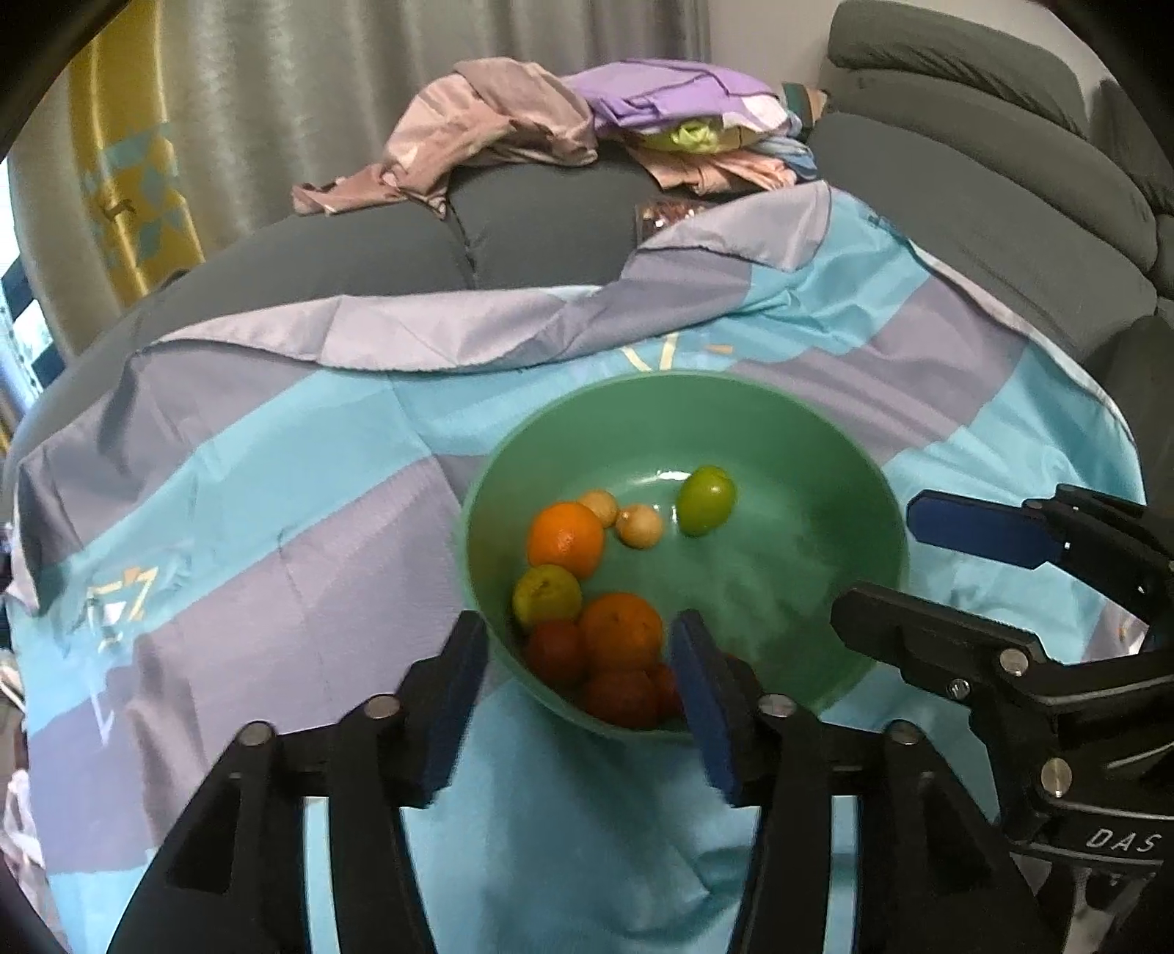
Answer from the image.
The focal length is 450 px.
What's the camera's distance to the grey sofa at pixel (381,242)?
0.403 m
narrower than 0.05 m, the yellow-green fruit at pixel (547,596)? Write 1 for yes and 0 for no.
1
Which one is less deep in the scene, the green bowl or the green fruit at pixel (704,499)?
the green bowl
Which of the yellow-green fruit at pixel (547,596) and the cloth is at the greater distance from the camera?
the cloth
